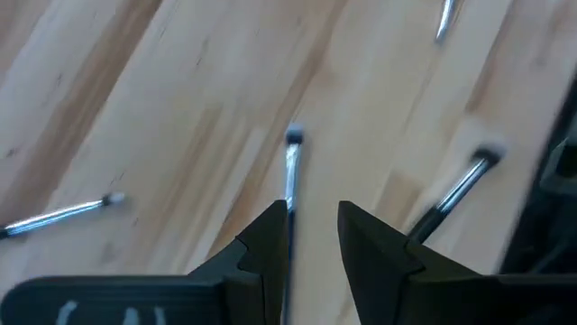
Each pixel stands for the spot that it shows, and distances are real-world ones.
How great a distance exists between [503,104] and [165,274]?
28.6cm

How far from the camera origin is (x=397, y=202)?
0.703 feet

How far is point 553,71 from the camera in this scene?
0.255m

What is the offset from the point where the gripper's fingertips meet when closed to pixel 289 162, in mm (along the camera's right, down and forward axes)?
(-11, -21, 80)

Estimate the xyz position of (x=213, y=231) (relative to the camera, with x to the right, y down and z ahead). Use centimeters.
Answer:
(-4.7, 4.0, 17.7)

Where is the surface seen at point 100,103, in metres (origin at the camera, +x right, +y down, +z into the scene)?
(-0.103, -0.034, 0.157)

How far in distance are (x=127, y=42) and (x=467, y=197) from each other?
26.1 cm

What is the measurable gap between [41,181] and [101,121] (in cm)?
4.3

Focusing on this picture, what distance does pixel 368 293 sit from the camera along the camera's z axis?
7.8 cm

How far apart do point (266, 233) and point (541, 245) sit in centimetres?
28.0

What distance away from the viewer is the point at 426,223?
0.705ft

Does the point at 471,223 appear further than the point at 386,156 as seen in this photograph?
Yes

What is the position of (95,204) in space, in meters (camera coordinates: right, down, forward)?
(-0.107, 0.021, 0.158)

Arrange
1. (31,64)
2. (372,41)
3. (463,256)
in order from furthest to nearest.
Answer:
(463,256) → (372,41) → (31,64)

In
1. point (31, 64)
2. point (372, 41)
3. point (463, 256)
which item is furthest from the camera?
point (463, 256)

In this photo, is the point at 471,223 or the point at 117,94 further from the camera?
the point at 471,223

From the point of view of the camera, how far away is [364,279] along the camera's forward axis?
8.0 cm

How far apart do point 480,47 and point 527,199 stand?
137mm

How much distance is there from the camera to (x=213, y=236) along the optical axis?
0.582 feet

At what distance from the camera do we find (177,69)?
168 millimetres

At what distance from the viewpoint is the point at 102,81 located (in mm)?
157

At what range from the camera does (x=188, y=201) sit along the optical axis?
0.566ft

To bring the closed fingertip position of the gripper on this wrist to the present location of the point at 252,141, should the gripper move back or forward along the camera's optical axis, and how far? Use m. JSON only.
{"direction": "forward", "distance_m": 0.073}

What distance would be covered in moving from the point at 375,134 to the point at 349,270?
0.134 metres

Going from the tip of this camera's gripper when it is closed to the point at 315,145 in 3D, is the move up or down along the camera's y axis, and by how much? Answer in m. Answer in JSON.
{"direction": "up", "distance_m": 0.032}

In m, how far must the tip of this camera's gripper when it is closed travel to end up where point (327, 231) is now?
0.095

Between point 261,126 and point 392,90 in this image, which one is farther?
point 392,90
